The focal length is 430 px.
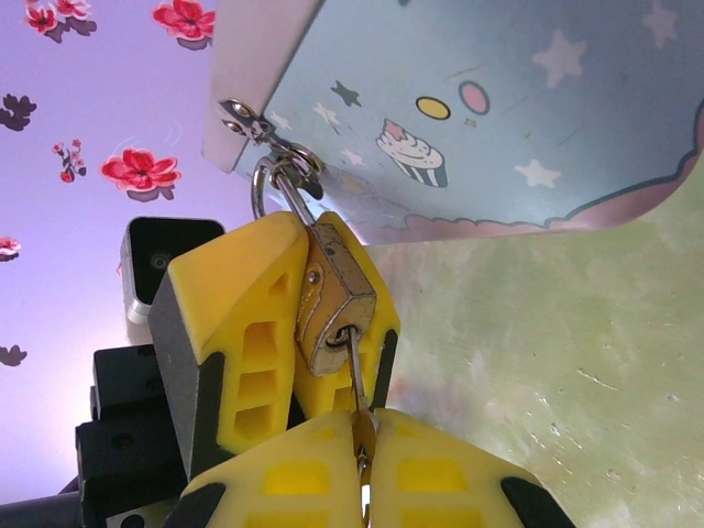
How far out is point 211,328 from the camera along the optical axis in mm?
97

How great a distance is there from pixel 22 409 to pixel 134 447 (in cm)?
70.7

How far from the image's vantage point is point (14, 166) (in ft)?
2.142

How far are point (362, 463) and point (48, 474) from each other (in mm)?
820

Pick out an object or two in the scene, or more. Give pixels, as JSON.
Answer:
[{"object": "pale blue cartoon tin", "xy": [529, 121]}]

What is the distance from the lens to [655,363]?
0.447 ft

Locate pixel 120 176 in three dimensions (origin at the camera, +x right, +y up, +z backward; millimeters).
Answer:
(-387, 146, -701)

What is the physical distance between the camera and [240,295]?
0.326 ft

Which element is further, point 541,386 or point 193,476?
point 541,386

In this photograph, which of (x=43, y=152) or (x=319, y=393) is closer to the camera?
(x=319, y=393)

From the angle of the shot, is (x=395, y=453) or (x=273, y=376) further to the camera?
(x=273, y=376)

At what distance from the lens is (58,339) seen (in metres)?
0.670

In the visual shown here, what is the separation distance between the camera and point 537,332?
184 mm

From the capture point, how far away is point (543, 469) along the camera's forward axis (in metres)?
0.181

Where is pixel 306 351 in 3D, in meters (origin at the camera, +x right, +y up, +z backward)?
(-0.012, -0.021, -0.106)

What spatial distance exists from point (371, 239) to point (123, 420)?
0.104 m

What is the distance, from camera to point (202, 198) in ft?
2.440

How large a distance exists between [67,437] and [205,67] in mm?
654
